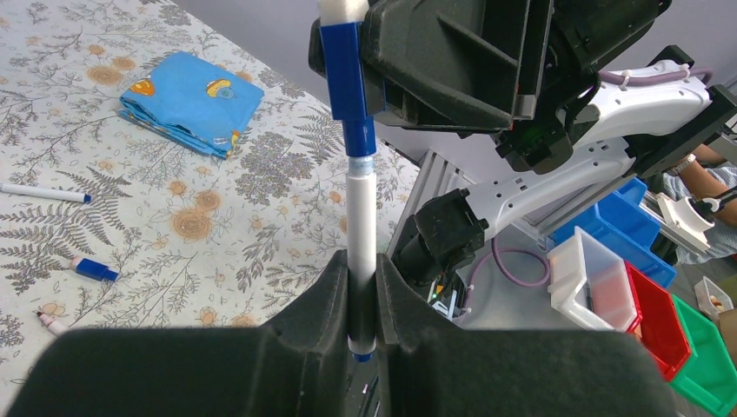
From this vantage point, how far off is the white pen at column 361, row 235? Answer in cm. 11.3 cm
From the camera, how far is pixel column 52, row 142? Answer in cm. 42.3 cm
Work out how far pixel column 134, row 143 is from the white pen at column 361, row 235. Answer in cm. 47.5 cm
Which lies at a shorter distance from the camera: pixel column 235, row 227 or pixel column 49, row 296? pixel column 49, row 296
